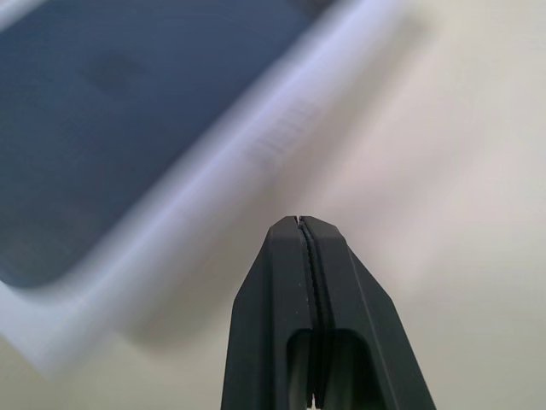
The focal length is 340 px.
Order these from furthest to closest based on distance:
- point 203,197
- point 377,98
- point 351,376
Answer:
point 377,98, point 203,197, point 351,376

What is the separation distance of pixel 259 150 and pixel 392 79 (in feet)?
0.222

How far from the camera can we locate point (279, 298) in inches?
2.45

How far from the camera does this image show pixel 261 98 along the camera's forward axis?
116 mm

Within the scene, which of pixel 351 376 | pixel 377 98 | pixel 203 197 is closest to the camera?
pixel 351 376

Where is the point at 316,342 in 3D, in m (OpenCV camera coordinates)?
(0.009, 0.025, 0.061)

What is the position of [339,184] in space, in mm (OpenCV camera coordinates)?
(26, -7, 123)

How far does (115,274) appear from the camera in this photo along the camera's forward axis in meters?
0.090

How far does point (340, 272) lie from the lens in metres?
0.068

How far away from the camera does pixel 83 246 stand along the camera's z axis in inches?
3.64

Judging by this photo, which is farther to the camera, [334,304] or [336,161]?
[336,161]

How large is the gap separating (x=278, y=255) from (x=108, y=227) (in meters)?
0.052

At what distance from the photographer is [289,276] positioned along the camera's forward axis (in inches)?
2.62

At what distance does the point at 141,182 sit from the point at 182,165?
13 millimetres

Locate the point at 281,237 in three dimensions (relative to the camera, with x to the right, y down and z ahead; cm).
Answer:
(0.3, 0.8, 7.7)

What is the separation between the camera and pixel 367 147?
5.08 inches

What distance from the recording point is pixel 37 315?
8.9 cm

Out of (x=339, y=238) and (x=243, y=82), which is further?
(x=243, y=82)

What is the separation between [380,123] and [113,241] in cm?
10.5

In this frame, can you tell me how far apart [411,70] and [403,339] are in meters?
0.119

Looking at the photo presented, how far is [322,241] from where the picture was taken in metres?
0.075

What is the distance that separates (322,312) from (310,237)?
2.0 cm

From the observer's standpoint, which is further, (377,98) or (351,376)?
(377,98)
